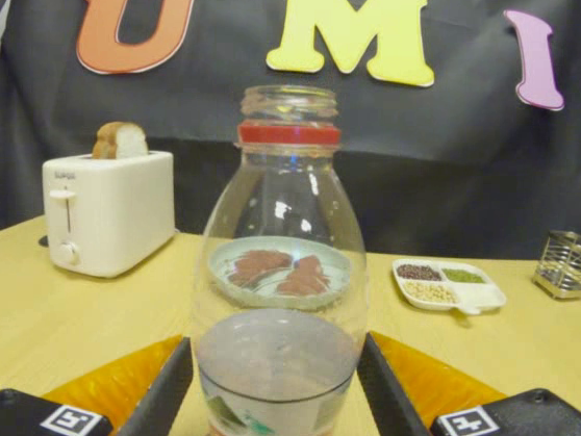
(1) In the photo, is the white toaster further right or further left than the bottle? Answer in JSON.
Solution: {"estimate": "left"}
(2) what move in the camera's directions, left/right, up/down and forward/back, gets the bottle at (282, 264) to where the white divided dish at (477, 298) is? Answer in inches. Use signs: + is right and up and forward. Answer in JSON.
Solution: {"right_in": 10, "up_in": -4, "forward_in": 11}
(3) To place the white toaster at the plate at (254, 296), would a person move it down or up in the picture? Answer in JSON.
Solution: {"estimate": "down"}
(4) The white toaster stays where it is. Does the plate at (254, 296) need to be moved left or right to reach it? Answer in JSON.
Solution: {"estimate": "left"}
